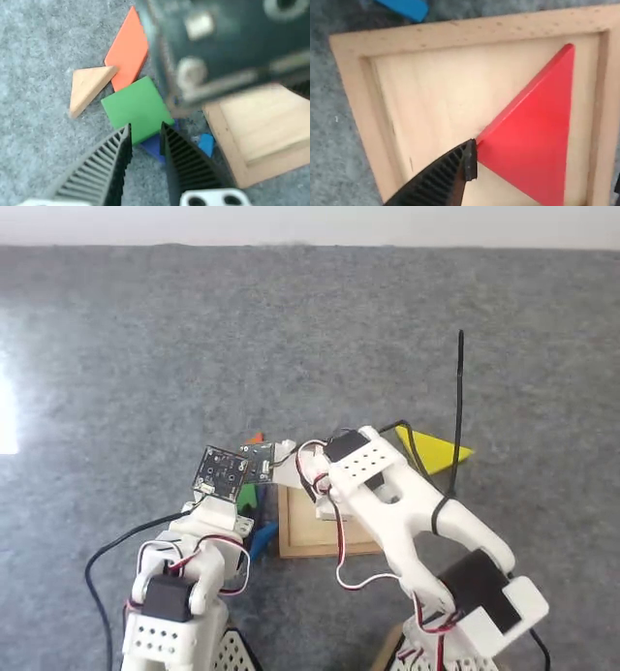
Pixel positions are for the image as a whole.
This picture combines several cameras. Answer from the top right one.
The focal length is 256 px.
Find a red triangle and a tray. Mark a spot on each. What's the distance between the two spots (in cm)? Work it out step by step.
Red triangle: pixel (535, 136), depth ≈ 12.0 cm
Tray: pixel (353, 85), depth ≈ 10.8 cm
Gap across the image ≈ 8.1 cm
Depth gap = 12.0 - 10.8 = 1.2 cm
Distance = sqrt(gap across the image^2 + depth gap^2) = sqrt(8.1^2 + 1.2^2) = 8.2 cm
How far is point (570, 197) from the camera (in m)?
0.15
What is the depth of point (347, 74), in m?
0.11
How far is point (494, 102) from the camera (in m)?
0.12
